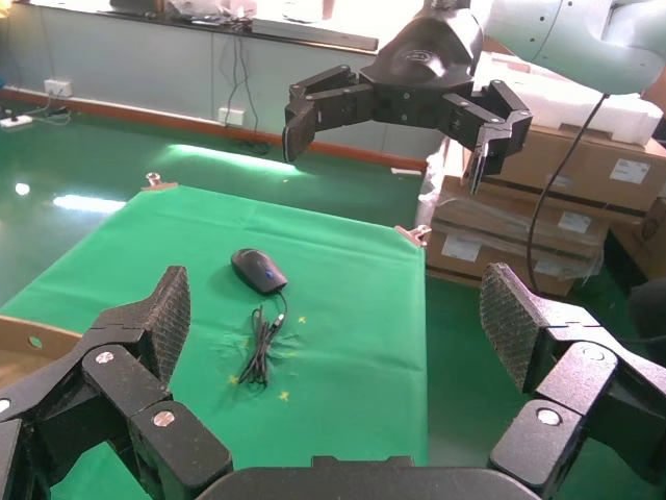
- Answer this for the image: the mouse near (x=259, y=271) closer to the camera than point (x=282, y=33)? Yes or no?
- Yes.
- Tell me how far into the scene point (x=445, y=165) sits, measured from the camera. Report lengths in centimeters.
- The depth is 196.4 cm.
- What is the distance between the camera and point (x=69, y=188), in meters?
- Estimated at 2.504 m.
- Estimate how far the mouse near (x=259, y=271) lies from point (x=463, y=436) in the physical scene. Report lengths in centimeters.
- Roughly 110.7 cm.
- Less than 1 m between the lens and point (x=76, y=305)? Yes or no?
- Yes.
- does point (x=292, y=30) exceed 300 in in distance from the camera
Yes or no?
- No.
